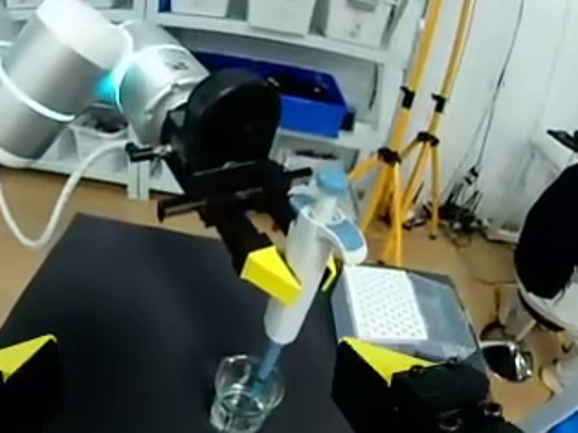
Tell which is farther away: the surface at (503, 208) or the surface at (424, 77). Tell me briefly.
The surface at (503, 208) is deeper.
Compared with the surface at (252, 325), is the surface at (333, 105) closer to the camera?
no
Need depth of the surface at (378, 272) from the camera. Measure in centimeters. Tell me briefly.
It's roughly 55 centimeters from the lens.
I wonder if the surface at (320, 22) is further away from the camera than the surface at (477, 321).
no
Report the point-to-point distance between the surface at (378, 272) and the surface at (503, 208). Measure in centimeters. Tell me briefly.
About 252 centimeters.
